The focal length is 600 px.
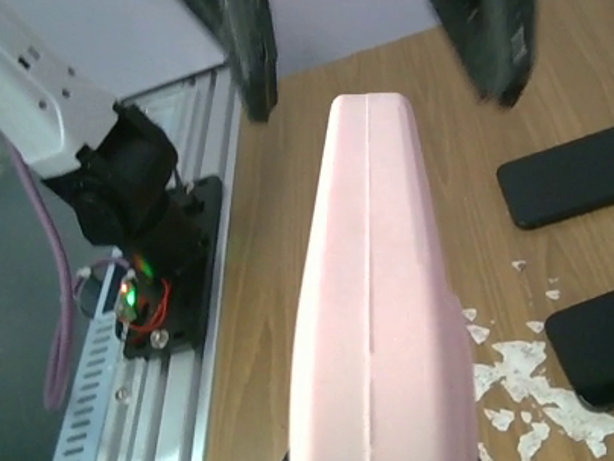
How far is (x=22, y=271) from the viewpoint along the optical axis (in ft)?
2.098

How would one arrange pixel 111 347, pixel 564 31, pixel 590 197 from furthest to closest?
pixel 564 31
pixel 111 347
pixel 590 197

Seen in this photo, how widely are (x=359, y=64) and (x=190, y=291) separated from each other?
31.8cm

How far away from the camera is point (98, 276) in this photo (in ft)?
1.942

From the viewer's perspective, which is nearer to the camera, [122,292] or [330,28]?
[122,292]

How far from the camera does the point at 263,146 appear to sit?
24.62 inches

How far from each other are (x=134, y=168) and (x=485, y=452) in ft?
1.024

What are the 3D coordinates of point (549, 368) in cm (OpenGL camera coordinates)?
(15.1, -8.6, -35.3)

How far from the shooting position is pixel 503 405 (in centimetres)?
35.0

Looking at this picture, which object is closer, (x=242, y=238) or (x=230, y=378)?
(x=230, y=378)

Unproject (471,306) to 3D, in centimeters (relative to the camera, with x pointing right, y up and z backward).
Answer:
(11.5, -5.3, -40.4)

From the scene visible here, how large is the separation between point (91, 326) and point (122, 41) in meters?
0.374

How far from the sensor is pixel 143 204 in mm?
459

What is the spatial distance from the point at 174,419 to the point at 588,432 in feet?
0.939

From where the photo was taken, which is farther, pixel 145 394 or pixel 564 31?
pixel 564 31

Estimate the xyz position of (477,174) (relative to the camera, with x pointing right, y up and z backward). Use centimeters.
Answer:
(14.2, 4.6, -48.2)

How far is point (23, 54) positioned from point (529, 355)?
0.376m

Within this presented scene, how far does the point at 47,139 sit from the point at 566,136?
1.276 feet

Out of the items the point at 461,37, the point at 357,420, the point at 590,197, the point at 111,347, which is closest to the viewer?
the point at 357,420

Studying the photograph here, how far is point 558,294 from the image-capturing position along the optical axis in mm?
383

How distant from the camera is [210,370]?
0.459 meters

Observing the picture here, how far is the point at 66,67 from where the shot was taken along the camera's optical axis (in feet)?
1.405

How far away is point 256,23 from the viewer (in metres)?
0.108
